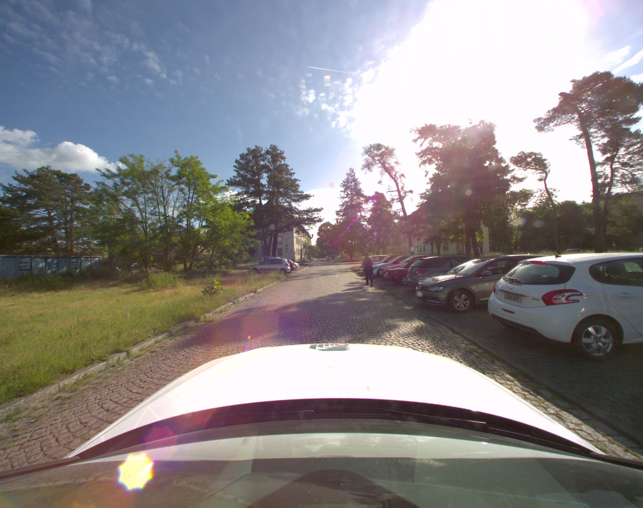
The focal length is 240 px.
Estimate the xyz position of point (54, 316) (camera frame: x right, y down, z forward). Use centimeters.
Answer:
(-737, 171, 654)

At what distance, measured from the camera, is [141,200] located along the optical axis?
2062 centimetres

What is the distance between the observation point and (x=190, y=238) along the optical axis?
2093 cm

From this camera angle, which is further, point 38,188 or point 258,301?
point 38,188

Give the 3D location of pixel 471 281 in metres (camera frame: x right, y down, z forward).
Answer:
(3.82, 0.76, 6.34)

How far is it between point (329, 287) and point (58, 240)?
55.7 metres

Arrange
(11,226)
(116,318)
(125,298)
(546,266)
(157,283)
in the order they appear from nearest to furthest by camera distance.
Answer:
(546,266)
(116,318)
(125,298)
(157,283)
(11,226)

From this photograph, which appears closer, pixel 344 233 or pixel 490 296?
pixel 490 296

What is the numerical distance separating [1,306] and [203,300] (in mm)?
7430

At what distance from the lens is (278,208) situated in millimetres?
38454

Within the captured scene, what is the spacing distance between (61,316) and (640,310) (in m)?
12.1

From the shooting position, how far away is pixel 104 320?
5.47 meters

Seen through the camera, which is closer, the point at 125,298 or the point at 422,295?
the point at 422,295

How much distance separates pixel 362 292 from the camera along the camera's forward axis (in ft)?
32.5

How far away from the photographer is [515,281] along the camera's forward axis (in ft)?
13.7

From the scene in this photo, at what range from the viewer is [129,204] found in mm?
21312

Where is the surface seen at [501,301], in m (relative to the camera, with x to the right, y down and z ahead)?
(3.24, 0.89, 4.45)

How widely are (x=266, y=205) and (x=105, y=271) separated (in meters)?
31.4

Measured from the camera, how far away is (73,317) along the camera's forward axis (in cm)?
650

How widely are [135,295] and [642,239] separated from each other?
128 meters

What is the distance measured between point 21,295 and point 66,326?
28.2 ft

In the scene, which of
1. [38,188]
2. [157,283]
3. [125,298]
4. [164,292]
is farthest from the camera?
[38,188]

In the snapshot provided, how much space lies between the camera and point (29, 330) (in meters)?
5.22
